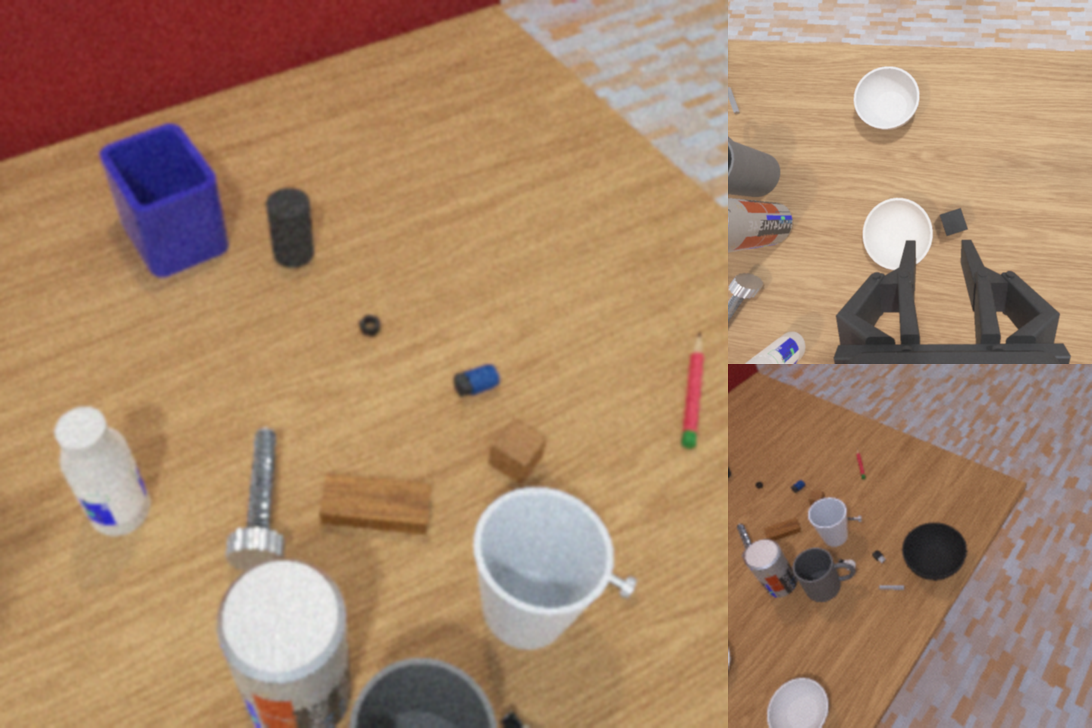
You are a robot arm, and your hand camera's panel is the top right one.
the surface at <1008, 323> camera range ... 13 inches.
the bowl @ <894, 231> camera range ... 14 inches.
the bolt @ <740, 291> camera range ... 13 inches.
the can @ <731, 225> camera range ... 11 inches.
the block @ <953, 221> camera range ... 13 inches.
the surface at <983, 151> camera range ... 14 inches.
